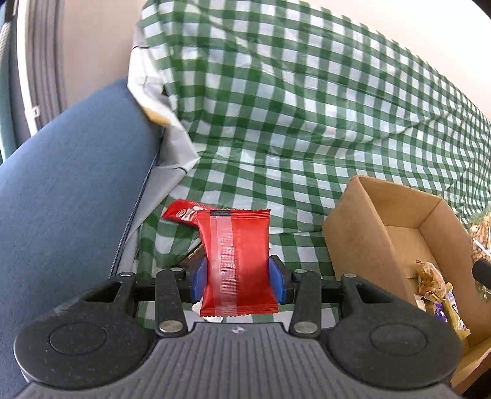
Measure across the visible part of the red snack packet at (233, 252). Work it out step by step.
Actual size ≈ 7.6 cm
Opposite edges: (229, 209), (239, 316)
Size in pixels = √((239 - 229)² + (316 - 209)²) = 107 px
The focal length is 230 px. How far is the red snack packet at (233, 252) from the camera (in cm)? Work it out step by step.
Depth = focal length × actual size / size in pixels = 230 × 7.6 / 107 = 16.3 cm
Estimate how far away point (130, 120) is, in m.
0.316
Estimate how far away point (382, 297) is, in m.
0.068
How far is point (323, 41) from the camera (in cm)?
42.8
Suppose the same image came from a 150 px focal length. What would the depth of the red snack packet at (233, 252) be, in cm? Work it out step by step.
Depth = focal length × actual size / size in pixels = 150 × 7.6 / 107 = 10.7 cm
